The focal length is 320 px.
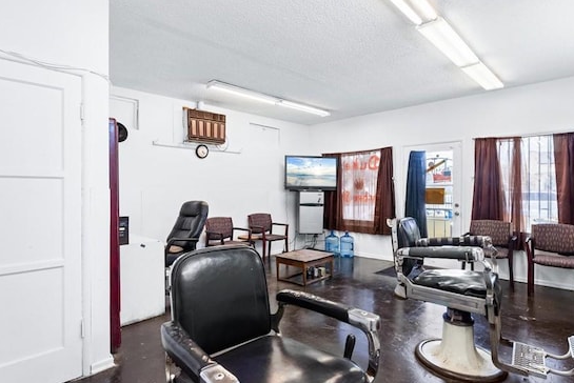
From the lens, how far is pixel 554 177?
4172 mm

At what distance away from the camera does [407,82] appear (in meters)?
4.26

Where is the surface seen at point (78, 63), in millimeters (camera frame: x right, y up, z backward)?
(-1432, 878, -2146)

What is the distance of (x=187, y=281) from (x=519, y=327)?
3.10 m

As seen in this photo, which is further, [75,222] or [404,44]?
[404,44]

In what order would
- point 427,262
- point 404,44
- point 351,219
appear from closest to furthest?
point 404,44 → point 427,262 → point 351,219

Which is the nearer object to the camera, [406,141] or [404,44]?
[404,44]

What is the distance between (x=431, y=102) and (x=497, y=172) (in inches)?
60.0

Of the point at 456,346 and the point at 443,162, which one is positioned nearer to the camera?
the point at 456,346

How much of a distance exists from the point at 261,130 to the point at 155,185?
2381mm

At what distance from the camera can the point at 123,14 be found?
2.56 m

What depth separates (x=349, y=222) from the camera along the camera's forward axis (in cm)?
634

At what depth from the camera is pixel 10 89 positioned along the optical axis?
189cm

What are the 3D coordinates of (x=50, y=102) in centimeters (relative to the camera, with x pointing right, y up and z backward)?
(-154, 58, -204)

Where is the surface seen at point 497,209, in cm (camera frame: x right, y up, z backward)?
(298, -26, -452)

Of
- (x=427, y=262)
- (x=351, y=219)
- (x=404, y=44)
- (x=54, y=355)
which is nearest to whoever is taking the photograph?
(x=54, y=355)

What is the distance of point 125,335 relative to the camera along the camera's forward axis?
2.77m

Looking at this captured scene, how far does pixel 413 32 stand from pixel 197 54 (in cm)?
215

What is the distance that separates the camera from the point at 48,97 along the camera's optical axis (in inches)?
79.9

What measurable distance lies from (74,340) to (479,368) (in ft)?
9.06

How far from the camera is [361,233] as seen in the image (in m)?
6.16

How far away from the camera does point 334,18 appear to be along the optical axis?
2.64 m

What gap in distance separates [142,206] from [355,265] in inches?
139
